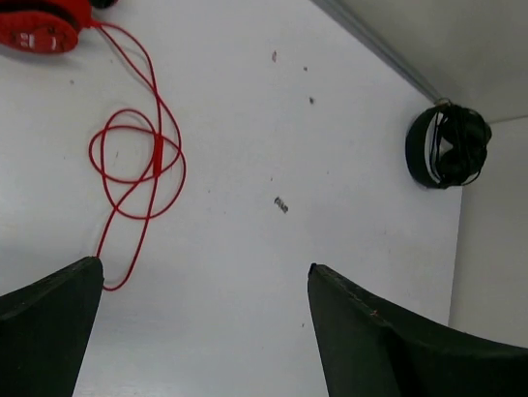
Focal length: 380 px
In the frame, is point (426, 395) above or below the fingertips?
Below.
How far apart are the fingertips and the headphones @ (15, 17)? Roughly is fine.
266 millimetres.
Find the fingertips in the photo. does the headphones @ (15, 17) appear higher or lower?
Higher.
